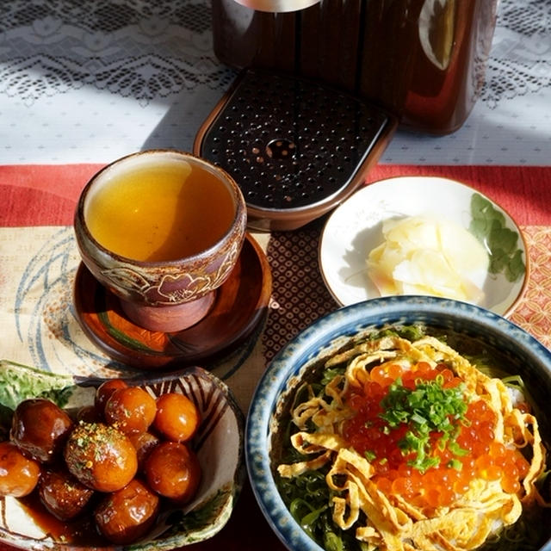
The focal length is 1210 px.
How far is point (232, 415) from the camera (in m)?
0.57
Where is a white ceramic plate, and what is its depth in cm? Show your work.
Pixel: (402, 204)
Opposite edges: (323, 232), (524, 242)
Size in pixels = √((524 − 323)² + (242 − 232)²) = 201 px
Actual size ≈ 11.1 cm
Distance from the camera = focal length × actual size / size in pixels = 1210 × 11.1 / 201 = 66.8 cm
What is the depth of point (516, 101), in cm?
76.7
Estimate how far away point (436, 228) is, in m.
0.65
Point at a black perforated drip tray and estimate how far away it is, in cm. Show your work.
Pixel: (289, 139)
Opposite edges: (198, 138), (386, 134)
Size in pixels = √((386 − 198)² + (138 − 134)²) = 188 px
Actual size ≈ 10.6 cm
Distance from the camera = focal length × actual size / size in pixels = 1210 × 10.6 / 188 = 68.2 cm
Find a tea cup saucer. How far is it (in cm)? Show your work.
Pixel: (186, 342)
Opposite edges: (86, 335), (267, 302)
Size in pixels = √((267 − 86)² + (335 − 302)²) = 184 px
Actual size ≈ 9.5 cm
Distance from the camera = focal length × actual size / size in pixels = 1210 × 9.5 / 184 = 62.5 cm
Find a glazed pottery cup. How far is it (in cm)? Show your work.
Pixel: (162, 234)
Opposite edges: (150, 151), (174, 331)
Size in pixels = √((174 − 150)² + (331 − 151)²) = 182 px
Actual size ≈ 9.2 cm
Distance from the camera = focal length × actual size / size in pixels = 1210 × 9.2 / 182 = 61.2 cm
